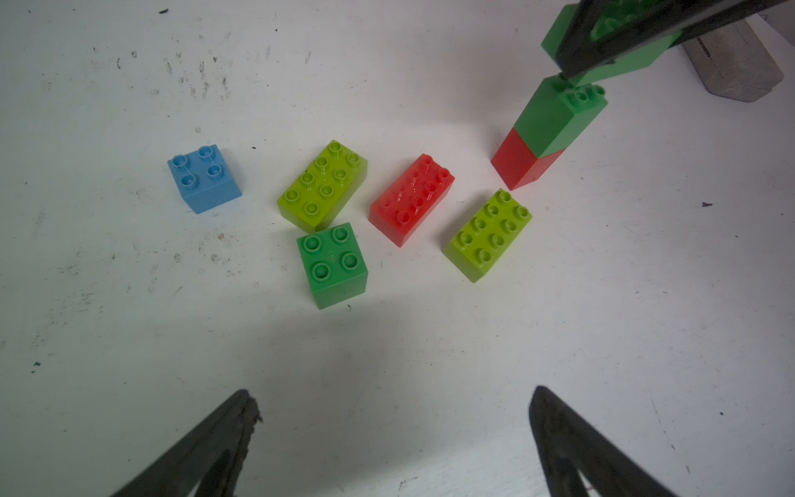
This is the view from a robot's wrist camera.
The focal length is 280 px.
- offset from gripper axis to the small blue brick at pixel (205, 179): 0.123 m to the left, 0.041 m up
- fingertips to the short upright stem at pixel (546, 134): 0.185 m
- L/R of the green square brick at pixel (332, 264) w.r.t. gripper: left
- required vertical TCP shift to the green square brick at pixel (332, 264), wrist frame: 0.010 m up
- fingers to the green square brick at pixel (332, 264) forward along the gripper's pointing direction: 0.069 m
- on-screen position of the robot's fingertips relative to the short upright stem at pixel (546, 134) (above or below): below
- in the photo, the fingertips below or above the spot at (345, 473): above
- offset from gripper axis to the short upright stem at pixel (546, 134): 0.104 m to the right, 0.065 m up
